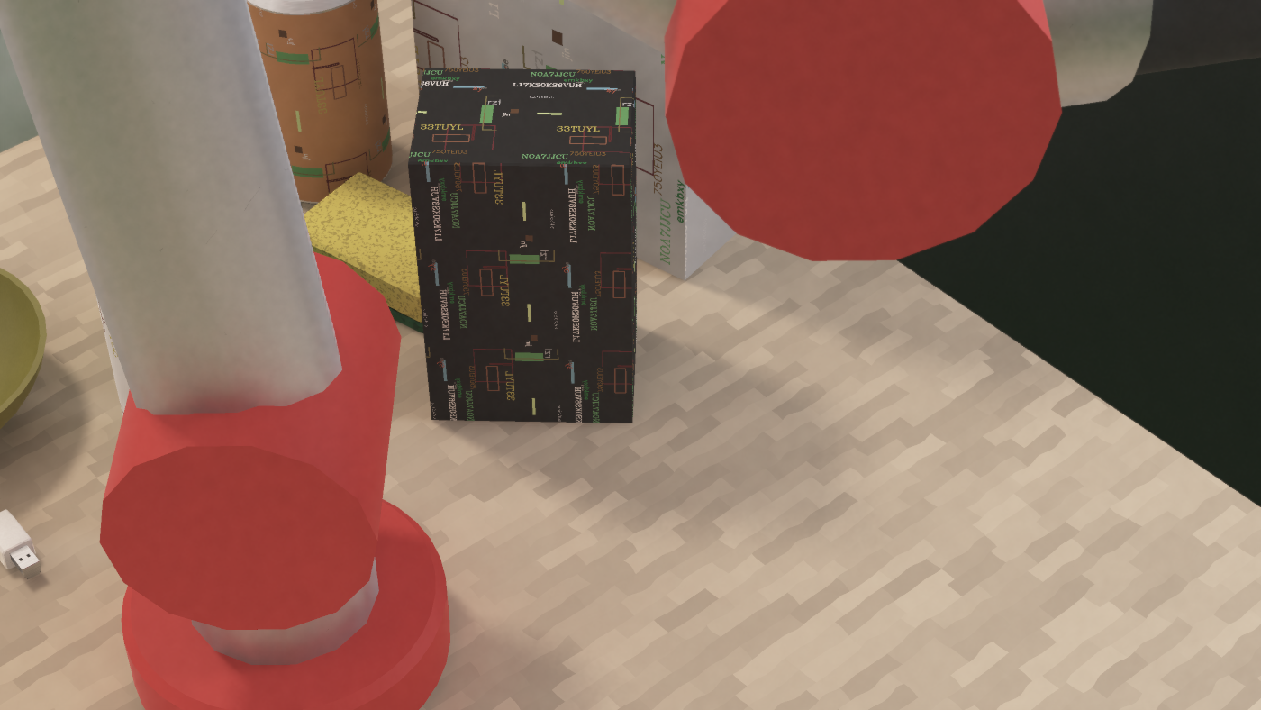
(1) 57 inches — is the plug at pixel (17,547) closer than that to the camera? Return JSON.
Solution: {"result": true}
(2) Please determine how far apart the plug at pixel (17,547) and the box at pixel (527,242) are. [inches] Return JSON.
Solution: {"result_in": 9.9}
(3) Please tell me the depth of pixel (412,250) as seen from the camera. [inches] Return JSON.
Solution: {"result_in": 42.0}
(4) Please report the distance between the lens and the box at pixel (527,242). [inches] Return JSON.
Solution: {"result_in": 37.2}
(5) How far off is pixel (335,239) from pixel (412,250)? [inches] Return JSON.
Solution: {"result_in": 1.5}
